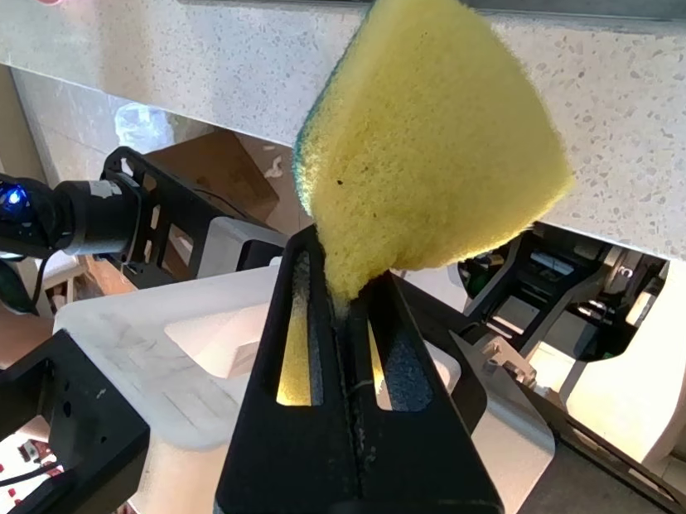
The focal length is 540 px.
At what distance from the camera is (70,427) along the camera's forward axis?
0.255 m

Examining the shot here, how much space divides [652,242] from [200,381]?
0.776ft

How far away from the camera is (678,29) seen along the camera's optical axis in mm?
235

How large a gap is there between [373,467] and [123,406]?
8.17 inches

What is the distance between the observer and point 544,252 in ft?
3.418

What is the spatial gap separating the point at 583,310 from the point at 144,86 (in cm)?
96.9

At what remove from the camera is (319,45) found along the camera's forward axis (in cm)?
35.6

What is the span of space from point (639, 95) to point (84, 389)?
0.295m

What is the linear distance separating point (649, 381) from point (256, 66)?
884 mm

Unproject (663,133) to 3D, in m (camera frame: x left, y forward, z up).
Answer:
(-0.138, 0.249, 0.053)

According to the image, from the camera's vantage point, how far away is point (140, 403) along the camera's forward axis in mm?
254

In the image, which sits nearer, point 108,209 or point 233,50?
point 233,50

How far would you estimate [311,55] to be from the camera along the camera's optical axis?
363mm

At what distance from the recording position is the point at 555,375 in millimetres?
1180

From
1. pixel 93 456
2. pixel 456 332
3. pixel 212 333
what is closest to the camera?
pixel 93 456

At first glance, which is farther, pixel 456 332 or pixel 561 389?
pixel 561 389

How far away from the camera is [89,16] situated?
0.531 meters

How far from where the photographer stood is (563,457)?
36.3 centimetres

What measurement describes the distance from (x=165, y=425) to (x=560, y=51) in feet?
0.842

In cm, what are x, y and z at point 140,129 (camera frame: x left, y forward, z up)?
(82.3, 208.9, 51.9)

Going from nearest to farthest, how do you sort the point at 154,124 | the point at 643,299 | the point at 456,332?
the point at 456,332, the point at 643,299, the point at 154,124

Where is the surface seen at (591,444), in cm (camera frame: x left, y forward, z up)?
(-16.5, 37.4, -12.6)

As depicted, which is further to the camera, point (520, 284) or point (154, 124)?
point (154, 124)
